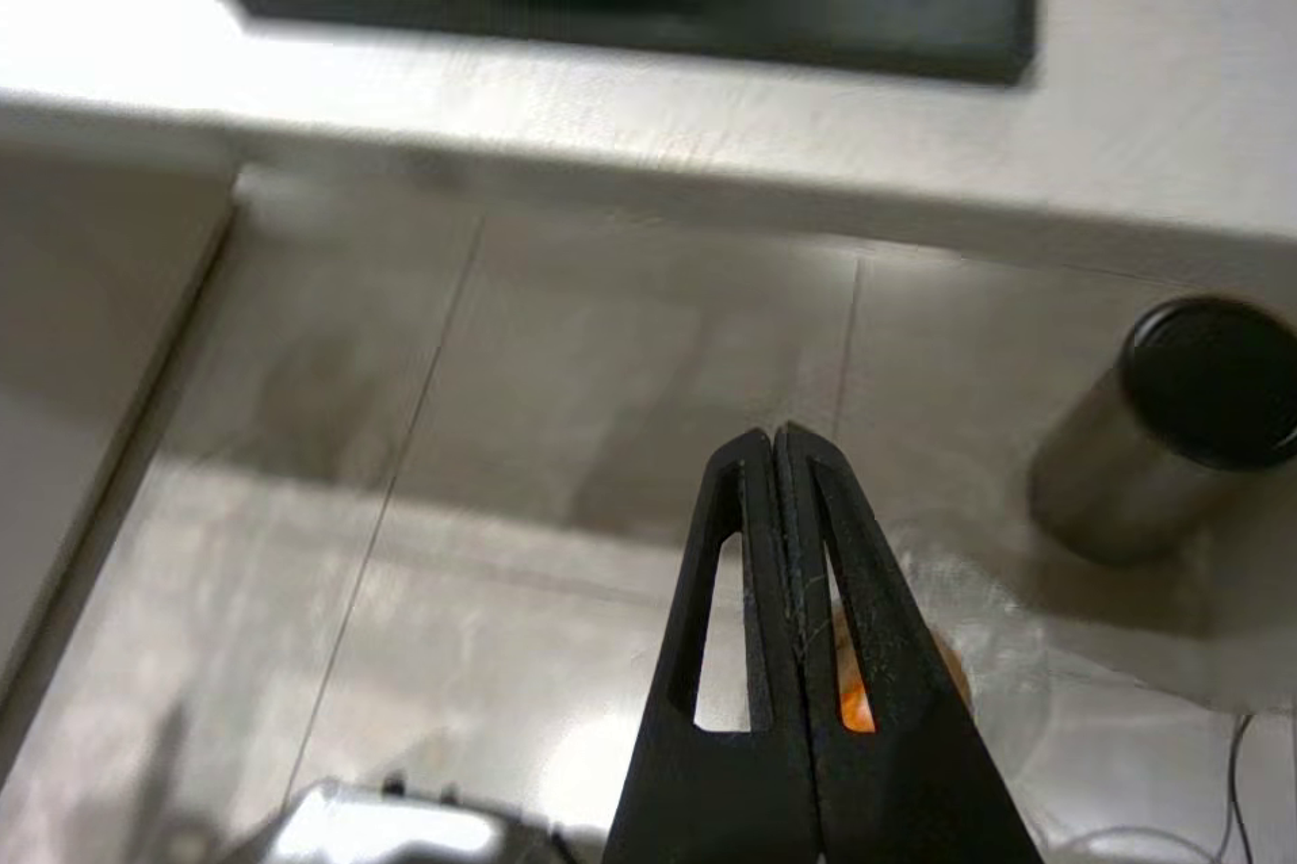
The brushed steel cylinder measures 20.1 centimetres across.
The longest measurement of the brushed steel cylinder is around 37.0 centimetres.
